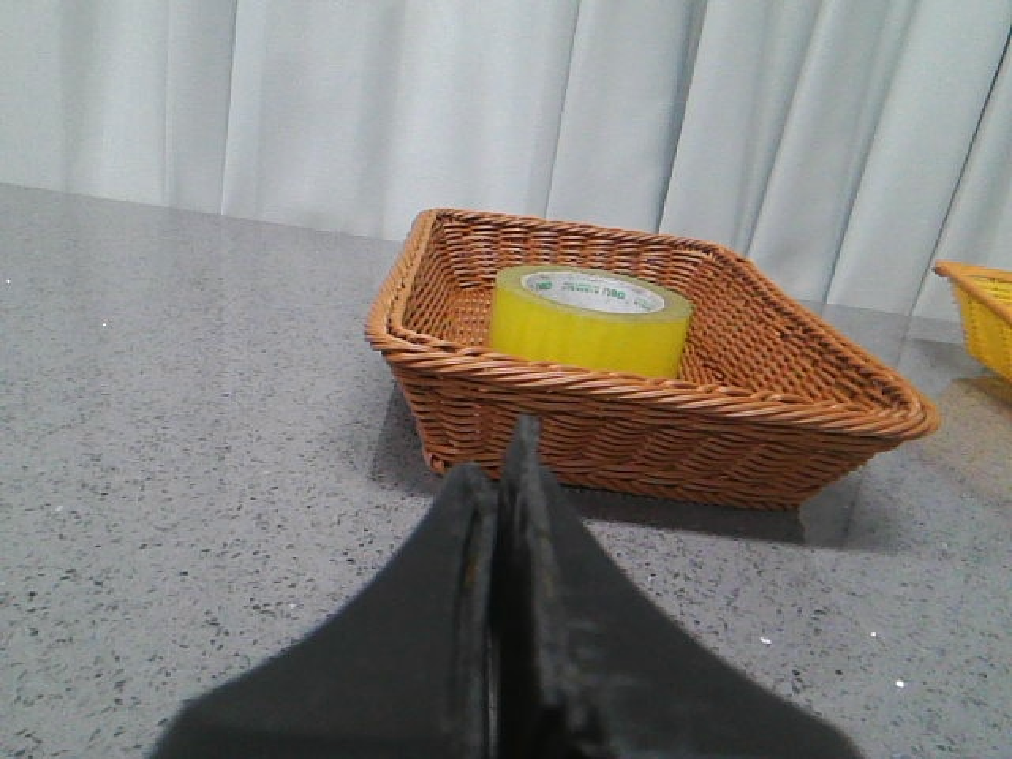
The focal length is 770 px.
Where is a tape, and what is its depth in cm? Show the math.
Position in the image: (563, 315)
Endpoints: (492, 303), (687, 334)
Span in pixels = √((687 - 492)² + (334 - 303)²) = 197 px
Real span ≈ 10.6 cm
Distance = focal length × real span / span in pixels = 770 × 10.6 / 197 = 41.4 cm
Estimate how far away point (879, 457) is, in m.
0.440
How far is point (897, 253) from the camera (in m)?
0.794
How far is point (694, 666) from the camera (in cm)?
6.5
